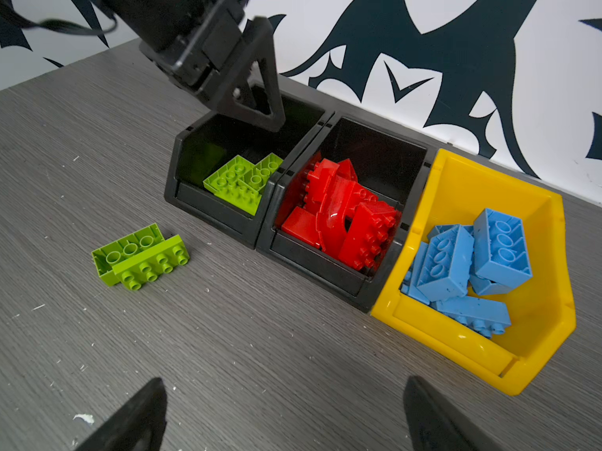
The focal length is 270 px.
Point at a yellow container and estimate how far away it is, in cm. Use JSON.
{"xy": [466, 188], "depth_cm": 28.2}
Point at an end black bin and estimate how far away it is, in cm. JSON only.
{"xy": [392, 161], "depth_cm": 30.9}
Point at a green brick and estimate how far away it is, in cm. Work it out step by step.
Location: (156, 261)
Opposite edges: (144, 250), (157, 277)
Size in the image = sqrt((157 - 144)^2 + (277 - 250)^2) = 30 px
Real size ≈ 3.0 cm
Depth = focal length * real size / size in the image = 270 * 3.0 / 30 = 27.0 cm
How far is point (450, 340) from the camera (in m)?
0.21
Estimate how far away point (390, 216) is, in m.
0.24
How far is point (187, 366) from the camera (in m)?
0.23
